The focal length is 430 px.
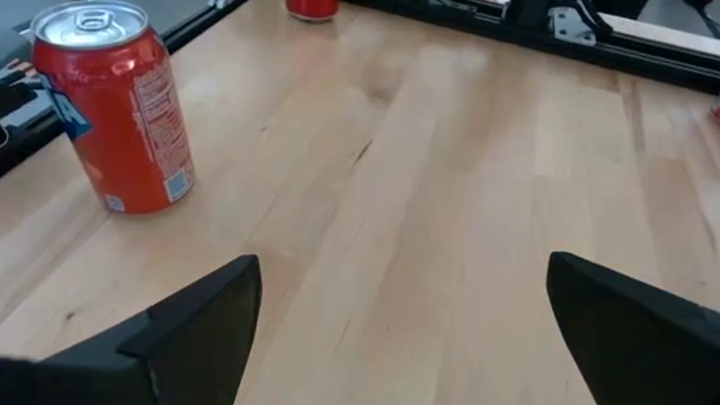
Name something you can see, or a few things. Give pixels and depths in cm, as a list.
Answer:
- red can (116, 108): 22.1 cm

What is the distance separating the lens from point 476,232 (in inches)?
12.22

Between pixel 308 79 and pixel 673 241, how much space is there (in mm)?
348

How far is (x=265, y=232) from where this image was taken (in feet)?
0.946

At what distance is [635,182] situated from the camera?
371 millimetres

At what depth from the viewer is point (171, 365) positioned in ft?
0.216

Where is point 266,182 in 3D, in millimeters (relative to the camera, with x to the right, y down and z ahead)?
(-70, -15, 321)

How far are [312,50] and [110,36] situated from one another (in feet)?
0.917

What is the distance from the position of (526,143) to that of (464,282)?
178 mm

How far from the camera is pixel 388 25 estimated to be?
533 mm

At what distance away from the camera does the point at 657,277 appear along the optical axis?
0.300 m

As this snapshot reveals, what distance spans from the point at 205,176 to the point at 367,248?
5.31 inches

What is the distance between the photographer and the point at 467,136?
389mm

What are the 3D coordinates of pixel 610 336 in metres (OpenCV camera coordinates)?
(0.049, 0.026, 0.082)

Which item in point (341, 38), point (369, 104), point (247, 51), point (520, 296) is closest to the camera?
point (520, 296)

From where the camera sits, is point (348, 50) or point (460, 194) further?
point (348, 50)

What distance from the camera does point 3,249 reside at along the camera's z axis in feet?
0.840

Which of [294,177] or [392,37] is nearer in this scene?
[294,177]
